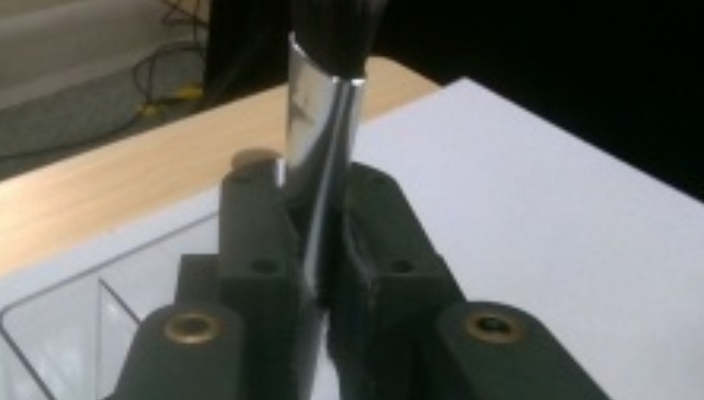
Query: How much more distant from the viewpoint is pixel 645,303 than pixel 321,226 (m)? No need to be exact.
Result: About 0.39 m
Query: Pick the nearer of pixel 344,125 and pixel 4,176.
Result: Pixel 344,125
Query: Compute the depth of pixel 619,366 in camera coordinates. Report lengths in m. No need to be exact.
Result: About 0.43 m
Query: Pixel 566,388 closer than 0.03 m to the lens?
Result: Nope
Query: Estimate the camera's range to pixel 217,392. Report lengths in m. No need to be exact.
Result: About 0.06 m
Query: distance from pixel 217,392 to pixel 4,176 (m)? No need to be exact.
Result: About 1.56 m
